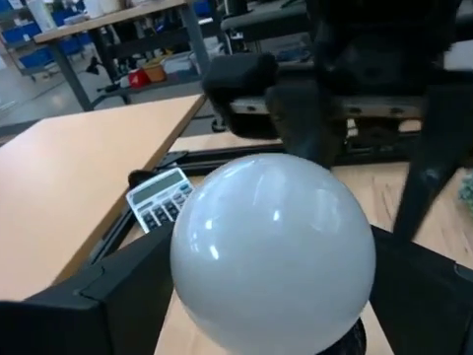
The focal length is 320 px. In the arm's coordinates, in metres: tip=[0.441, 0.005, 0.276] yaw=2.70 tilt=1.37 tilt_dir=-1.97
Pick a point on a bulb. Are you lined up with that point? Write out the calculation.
Bulb: pixel (273, 252)
Going straight down, the gripper lands at: (267, 235)
Error right in the picture ≈ 0.003 m
Error up in the picture ≈ -0.028 m
Picture right, in the arm's axes = (cos(yaw), sin(yaw)) = (cos(2.70), sin(2.70)) = (-0.904, 0.427)
Picture up, in the arm's axes = (-sin(yaw), cos(yaw)) = (-0.427, -0.904)
Move = error right × picture right + error up × picture up = 0.003 × (-0.904, 0.427) + (-0.028) × (-0.427, -0.904) = (0.009, 0.027) m
New position = tip + move = (0.441, 0.005) + (0.009, 0.027) = (0.450, 0.032) m
Distance to move = √(0.009² + 0.027²) = 0.028 m
Lined up (within 0.02 m)? 0.028 ≥ 0.02, so no
